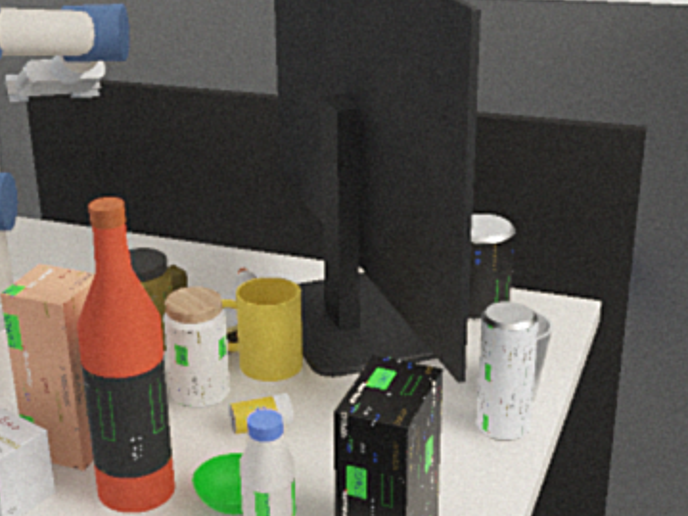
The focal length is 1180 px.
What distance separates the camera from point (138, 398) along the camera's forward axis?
1047mm

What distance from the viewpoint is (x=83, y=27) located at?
1389mm

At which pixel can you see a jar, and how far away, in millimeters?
[196, 348], 1221 millimeters

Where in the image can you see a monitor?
(376,148)

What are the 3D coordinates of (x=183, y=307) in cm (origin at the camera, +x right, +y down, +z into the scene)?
(-16.7, 5.2, 121.4)

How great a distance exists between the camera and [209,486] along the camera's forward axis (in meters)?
1.121

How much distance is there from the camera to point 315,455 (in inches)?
46.61

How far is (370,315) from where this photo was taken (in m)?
1.425

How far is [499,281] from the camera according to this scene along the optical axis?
4.622ft

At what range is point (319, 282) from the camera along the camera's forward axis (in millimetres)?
1503

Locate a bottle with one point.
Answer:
[269, 493]

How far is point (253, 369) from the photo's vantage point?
1.307 m
